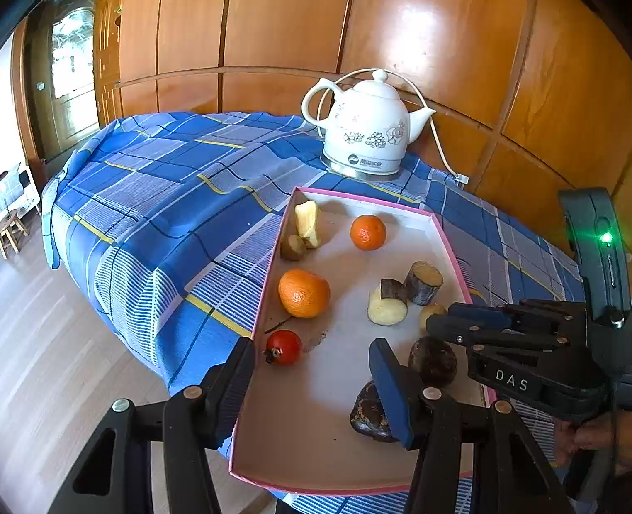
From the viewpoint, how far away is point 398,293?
0.644 ft

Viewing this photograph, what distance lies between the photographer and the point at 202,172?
33.8 cm

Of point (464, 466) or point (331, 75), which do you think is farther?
point (331, 75)

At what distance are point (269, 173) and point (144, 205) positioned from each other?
0.19 meters

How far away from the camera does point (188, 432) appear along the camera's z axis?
0.05 metres

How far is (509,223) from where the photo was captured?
1.423 ft

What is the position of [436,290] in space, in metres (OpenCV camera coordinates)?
(0.113, 0.030, 0.218)

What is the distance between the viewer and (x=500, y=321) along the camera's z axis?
15.1 cm

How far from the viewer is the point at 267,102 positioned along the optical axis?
0.62 meters

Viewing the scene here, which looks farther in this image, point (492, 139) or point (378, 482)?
point (492, 139)

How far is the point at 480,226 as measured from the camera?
0.39m

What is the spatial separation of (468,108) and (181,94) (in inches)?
35.24

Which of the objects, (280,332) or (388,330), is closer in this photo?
(280,332)

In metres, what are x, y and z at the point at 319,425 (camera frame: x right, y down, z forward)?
(0.003, 0.112, 0.144)

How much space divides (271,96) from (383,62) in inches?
12.52

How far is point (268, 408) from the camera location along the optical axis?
0.15 m

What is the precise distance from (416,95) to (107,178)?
0.66 meters

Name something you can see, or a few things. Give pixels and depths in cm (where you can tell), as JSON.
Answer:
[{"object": "blue checked tablecloth", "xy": [168, 202], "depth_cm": 28.5}, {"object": "white electric kettle", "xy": [369, 131], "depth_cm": 36.3}, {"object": "small stool", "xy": [8, 231]}, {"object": "tomato", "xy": [283, 347], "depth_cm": 16.2}, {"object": "small brown fruit", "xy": [431, 312]}, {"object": "pink-rimmed tray", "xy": [447, 253], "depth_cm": 26.0}]
